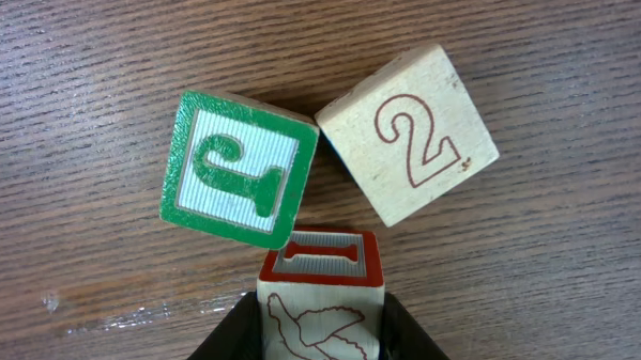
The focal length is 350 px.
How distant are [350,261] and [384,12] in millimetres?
69

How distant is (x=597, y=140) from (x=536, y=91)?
2.7 centimetres

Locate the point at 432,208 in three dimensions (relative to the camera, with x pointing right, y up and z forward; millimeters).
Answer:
(36, -9, 111)

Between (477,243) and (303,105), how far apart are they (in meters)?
0.072

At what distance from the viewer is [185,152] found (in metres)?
0.073

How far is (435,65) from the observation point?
0.235ft

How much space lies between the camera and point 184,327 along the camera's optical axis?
0.385 ft

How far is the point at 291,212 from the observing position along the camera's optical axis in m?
0.077

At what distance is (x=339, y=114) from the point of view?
7.4 centimetres

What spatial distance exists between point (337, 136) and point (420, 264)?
6.3 centimetres

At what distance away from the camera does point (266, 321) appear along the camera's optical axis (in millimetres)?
82

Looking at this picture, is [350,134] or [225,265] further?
[225,265]

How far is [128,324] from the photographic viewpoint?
0.382 ft

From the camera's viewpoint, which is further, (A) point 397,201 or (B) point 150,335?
(B) point 150,335

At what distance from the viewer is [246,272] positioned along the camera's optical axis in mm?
113

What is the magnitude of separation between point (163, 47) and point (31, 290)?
0.090 metres

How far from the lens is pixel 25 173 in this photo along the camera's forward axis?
0.340 feet

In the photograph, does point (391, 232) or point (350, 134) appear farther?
point (391, 232)

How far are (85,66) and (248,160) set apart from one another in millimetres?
62

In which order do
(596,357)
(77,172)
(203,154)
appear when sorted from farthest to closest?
1. (596,357)
2. (77,172)
3. (203,154)

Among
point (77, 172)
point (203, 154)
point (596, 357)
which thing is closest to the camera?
point (203, 154)

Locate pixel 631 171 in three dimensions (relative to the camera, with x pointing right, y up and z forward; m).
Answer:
(0.100, 0.003, 0.110)

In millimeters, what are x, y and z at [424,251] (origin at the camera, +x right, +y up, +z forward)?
(34, -24, 114)
